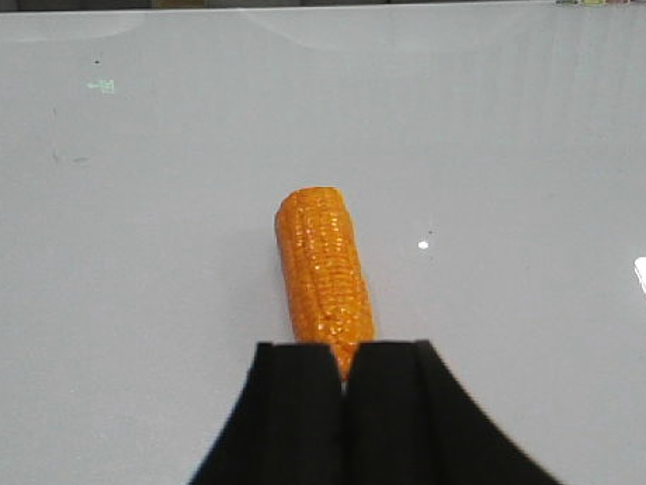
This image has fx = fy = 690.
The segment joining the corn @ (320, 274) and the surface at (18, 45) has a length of 58.5 centimetres.
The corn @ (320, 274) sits 33.6 centimetres from the camera.
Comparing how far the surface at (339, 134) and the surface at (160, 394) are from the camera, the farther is the surface at (339, 134).
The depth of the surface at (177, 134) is 56.1 centimetres.
